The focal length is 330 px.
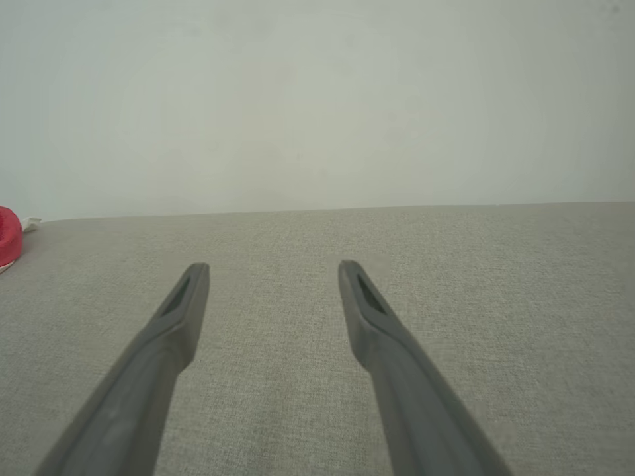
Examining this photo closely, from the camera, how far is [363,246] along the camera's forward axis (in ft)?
1.10

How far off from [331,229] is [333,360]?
195mm

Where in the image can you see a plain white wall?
(284,100)

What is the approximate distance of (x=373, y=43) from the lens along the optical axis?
50.9 centimetres

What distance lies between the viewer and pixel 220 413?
18.2cm

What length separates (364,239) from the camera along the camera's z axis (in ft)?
1.15

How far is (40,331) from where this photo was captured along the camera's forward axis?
252mm

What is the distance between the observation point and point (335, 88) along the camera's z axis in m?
0.54

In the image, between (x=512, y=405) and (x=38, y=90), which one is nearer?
(x=512, y=405)

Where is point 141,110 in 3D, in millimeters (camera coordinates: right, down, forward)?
(-328, -240, 592)

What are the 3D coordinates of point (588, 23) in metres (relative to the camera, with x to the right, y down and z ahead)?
(0.362, -0.287, 0.465)

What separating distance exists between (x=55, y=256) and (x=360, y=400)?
411 millimetres

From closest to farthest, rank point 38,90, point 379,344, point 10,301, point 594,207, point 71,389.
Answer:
point 379,344
point 71,389
point 10,301
point 594,207
point 38,90

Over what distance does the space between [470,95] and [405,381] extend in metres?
0.56

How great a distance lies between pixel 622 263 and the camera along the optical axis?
0.934 feet

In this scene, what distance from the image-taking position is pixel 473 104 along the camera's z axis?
0.53 meters

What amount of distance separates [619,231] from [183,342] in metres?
0.42

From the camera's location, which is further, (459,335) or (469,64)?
(469,64)
